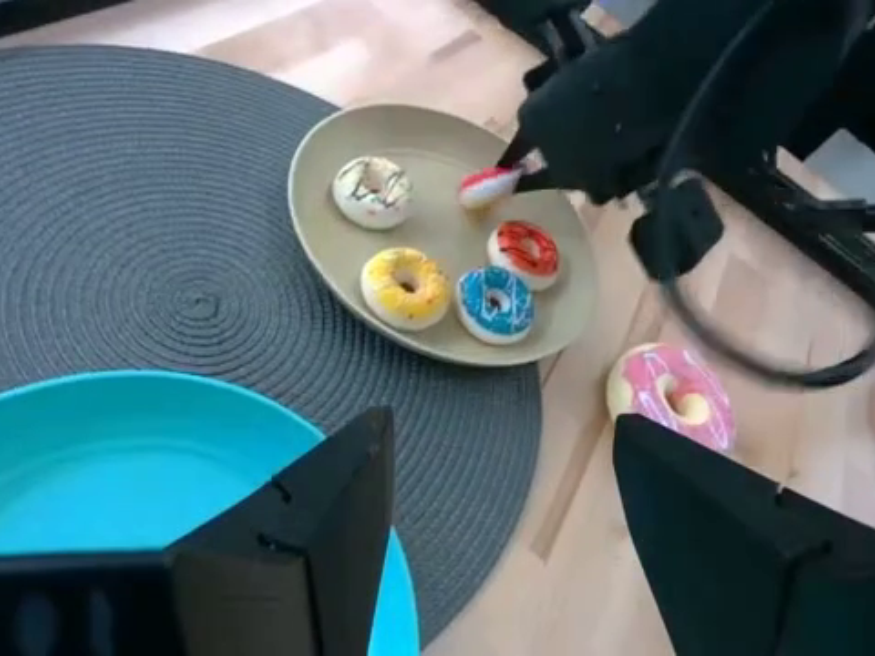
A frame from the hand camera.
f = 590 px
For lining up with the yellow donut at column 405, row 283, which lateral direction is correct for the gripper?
left
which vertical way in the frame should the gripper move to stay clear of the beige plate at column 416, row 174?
down
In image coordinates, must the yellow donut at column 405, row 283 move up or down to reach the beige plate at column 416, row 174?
up
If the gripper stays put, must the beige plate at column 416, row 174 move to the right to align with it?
yes
